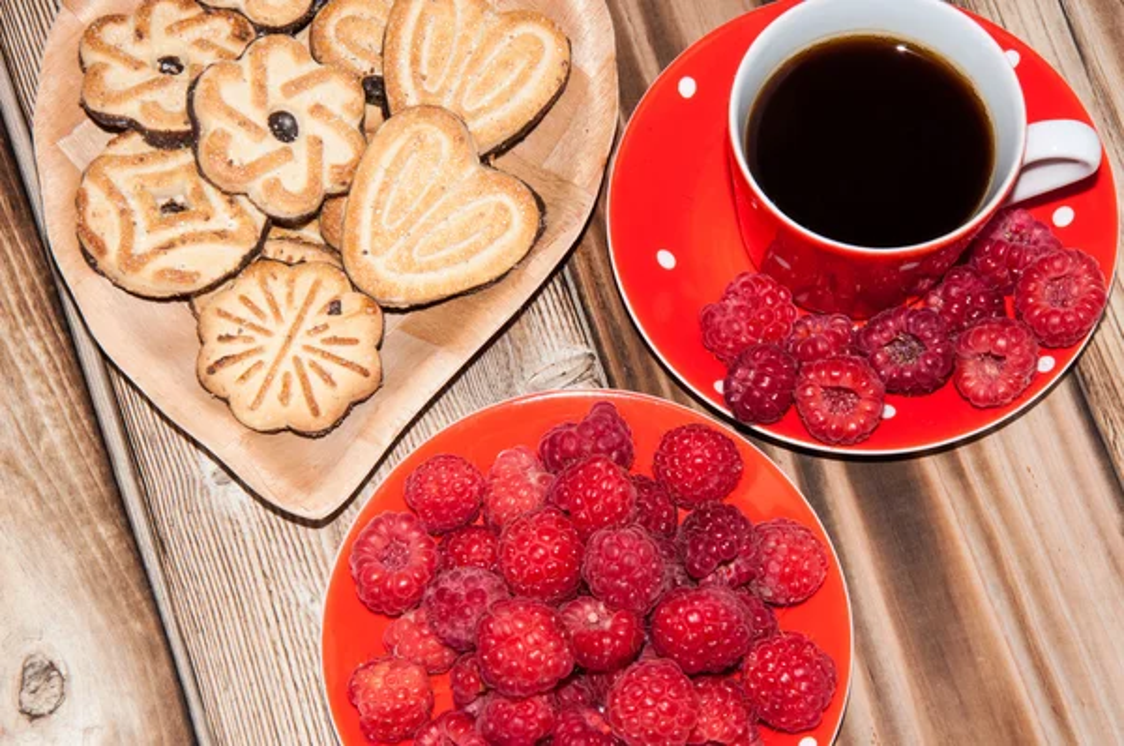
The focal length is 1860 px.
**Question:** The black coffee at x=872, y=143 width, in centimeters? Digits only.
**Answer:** 7

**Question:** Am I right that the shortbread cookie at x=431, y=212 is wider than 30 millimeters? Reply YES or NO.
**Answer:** YES

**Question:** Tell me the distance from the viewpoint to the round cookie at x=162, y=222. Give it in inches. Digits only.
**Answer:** 21

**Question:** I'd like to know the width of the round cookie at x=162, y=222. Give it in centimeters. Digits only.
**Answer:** 5

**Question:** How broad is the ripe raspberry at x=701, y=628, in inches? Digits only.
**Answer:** 1

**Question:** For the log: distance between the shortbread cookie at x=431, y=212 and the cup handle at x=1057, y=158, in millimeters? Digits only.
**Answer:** 171

